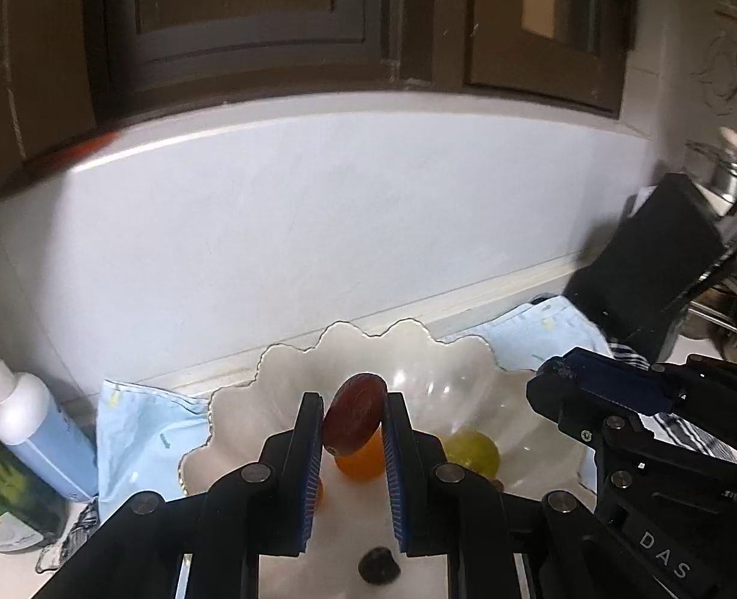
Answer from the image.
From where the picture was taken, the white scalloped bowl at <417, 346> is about 325mm away.
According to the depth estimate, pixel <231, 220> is 236mm from the camera.
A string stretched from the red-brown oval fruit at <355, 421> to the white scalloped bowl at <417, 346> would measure 216mm.
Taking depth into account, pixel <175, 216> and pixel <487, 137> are 259mm apart.
